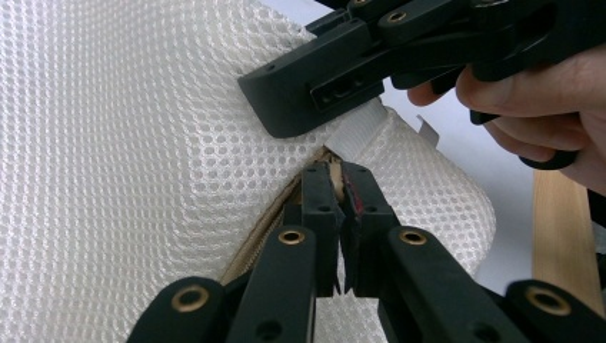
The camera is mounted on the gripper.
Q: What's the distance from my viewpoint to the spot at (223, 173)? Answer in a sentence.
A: Along the camera's viewing axis, the spot at (223, 173) is 13.0 cm out.
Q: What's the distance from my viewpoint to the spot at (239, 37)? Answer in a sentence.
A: Along the camera's viewing axis, the spot at (239, 37) is 12.3 cm out.
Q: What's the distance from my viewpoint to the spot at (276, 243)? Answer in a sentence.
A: Along the camera's viewing axis, the spot at (276, 243) is 7.0 cm out.
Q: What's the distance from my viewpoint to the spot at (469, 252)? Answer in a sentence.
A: Along the camera's viewing axis, the spot at (469, 252) is 14.1 cm out.
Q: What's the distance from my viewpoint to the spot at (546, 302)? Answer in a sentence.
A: Along the camera's viewing axis, the spot at (546, 302) is 6.0 cm out.
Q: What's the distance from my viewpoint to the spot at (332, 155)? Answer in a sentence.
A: Along the camera's viewing axis, the spot at (332, 155) is 13.3 cm out.
